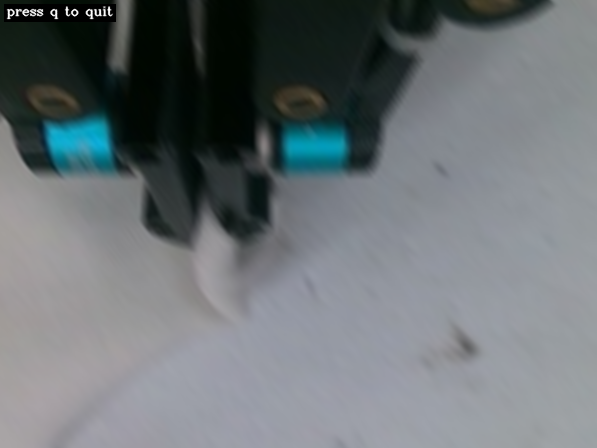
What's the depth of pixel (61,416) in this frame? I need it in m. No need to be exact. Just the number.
0.15
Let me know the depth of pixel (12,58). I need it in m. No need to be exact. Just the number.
0.06
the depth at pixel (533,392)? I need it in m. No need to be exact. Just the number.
0.14
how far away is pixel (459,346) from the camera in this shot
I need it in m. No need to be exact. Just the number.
0.14
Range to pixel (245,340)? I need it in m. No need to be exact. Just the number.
0.14
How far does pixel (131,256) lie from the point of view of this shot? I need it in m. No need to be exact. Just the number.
0.12
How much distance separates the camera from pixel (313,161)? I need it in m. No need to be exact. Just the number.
0.09
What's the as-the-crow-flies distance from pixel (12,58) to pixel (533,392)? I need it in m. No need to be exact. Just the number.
0.13
